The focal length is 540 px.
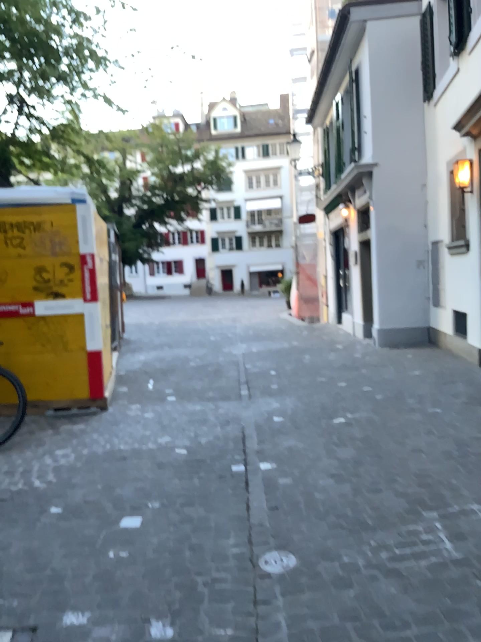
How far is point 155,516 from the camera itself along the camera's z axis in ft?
10.2

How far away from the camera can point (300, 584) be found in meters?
2.32

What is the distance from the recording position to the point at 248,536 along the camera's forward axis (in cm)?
280

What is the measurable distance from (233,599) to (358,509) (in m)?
1.01

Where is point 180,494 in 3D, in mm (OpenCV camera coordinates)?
(-376, 1144, 3438)

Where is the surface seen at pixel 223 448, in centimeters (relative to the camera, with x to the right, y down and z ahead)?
(-13, 108, 433)

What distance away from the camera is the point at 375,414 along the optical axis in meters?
4.89

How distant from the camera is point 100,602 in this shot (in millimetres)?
2262

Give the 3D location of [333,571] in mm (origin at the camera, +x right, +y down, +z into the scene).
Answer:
(414, 1137, 2387)

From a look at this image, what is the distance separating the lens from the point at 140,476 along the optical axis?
149 inches

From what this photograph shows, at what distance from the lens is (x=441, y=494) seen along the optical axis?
3.06m

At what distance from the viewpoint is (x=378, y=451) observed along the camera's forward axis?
3902 mm

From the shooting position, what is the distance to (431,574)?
2293mm

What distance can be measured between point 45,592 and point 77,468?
1.69 metres

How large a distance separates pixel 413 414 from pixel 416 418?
6.5 inches
